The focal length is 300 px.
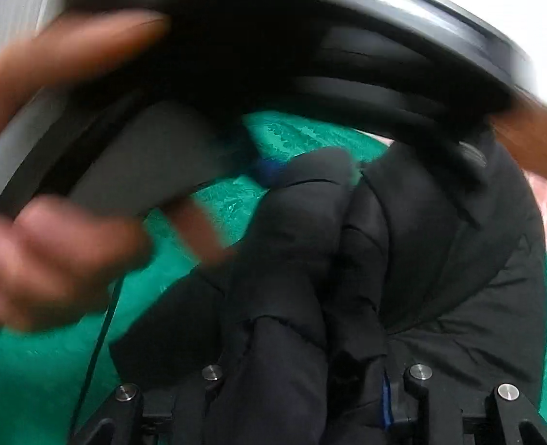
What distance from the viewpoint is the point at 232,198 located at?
18.01 inches

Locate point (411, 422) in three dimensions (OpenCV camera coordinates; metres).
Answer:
(0.033, 0.050, 0.055)

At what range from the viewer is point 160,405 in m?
0.066

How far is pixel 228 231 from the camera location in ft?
1.289

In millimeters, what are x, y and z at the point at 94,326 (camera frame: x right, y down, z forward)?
(-169, 91, 225)

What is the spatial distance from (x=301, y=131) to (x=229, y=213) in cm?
53.3

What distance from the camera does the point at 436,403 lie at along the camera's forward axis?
54 millimetres

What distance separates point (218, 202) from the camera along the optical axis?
44.7 centimetres

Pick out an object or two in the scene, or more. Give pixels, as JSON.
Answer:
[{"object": "jacket", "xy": [455, 273]}]

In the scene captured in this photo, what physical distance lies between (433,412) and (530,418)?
2.8 centimetres

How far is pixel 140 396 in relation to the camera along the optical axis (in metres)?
0.067

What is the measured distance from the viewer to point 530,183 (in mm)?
1029

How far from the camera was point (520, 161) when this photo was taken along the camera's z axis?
1128 millimetres

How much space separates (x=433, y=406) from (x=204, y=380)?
6.1 cm
